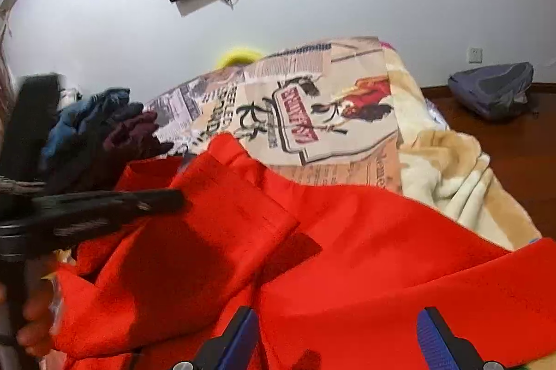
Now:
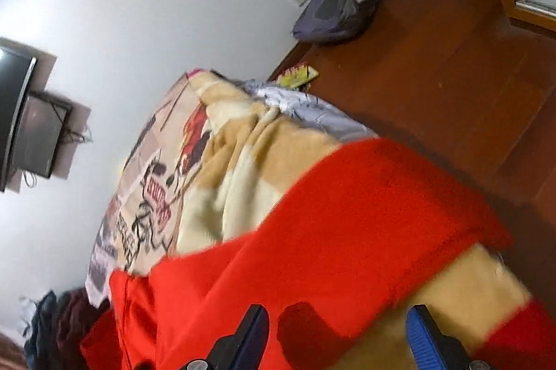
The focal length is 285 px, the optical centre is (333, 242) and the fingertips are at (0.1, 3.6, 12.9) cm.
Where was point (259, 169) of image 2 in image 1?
[484, 198]
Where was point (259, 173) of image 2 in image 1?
[483, 202]
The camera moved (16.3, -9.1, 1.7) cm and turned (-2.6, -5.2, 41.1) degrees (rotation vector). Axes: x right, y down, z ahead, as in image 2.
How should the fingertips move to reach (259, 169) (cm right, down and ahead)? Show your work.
In image 1: (484, 198)
Lens distortion: too large to triangulate
Depth ≈ 22.1 cm
Right of the camera ≈ -6.1 cm
Down from the camera ≈ -6.0 cm
From the fingertips = (right, down, depth) - fingertips = (-6.1, -6.0, 22.1) - (0.1, 3.6, 12.9) = (-6.2, -9.6, 9.2) cm
If I closed now, would that point be between the fingertips? no
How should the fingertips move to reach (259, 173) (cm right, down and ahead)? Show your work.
In image 1: (483, 202)
Lens distortion: too large to triangulate
Depth ≈ 21.9 cm
Right of the camera ≈ -6.0 cm
Down from the camera ≈ -5.5 cm
From the fingertips = (right, down, depth) - fingertips = (-6.0, -5.5, 21.9) - (0.1, 3.6, 12.9) = (-6.1, -9.1, 9.0) cm
If I closed now, would that point be between the fingertips? no
